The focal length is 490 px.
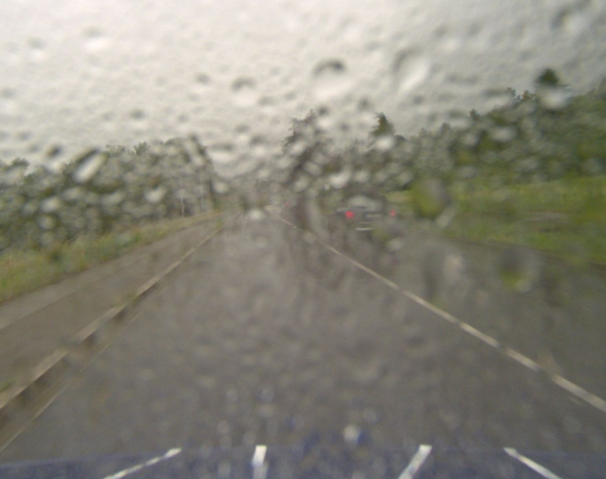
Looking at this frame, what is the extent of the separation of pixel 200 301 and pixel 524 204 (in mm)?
21311

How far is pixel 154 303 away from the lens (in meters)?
8.04

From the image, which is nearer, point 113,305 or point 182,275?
point 113,305

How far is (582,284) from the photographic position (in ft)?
34.4

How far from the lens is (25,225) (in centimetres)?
5111

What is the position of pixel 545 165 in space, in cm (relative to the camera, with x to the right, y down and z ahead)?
(3471, -1116, 7402)

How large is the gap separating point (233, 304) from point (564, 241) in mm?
9421

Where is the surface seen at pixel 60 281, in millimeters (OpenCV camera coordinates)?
(-4869, 810, 9280)

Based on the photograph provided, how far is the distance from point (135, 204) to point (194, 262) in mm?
54031

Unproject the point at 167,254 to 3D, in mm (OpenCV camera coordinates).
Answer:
(-4037, 413, 13828)

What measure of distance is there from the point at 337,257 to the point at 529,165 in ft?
244

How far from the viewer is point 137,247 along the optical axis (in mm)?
14984

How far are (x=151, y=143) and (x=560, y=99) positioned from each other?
60303 millimetres

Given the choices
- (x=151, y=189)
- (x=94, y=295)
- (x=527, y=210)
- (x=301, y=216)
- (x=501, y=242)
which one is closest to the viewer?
(x=94, y=295)

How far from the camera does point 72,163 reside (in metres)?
55.6

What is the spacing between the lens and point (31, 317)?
654cm

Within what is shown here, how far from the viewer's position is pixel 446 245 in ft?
44.5

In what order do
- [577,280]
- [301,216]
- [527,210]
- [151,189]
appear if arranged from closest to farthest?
[577,280]
[527,210]
[301,216]
[151,189]

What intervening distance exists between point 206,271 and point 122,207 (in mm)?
46922

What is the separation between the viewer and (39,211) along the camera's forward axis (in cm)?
5192

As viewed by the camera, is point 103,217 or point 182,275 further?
point 103,217

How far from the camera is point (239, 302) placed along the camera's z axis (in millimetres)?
7789
